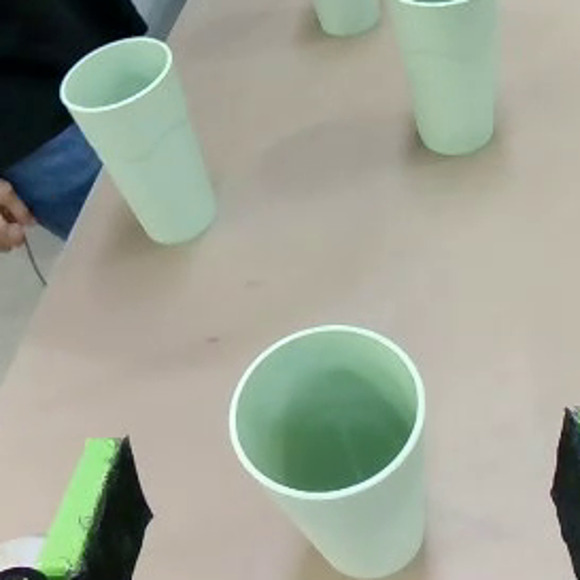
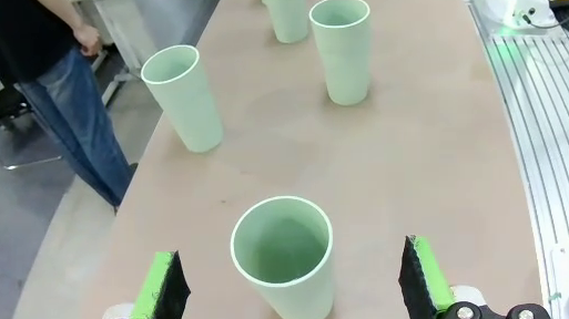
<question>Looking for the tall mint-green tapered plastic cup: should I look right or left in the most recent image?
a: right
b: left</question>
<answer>b: left</answer>
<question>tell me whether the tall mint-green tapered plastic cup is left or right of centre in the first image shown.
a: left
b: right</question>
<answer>a: left</answer>
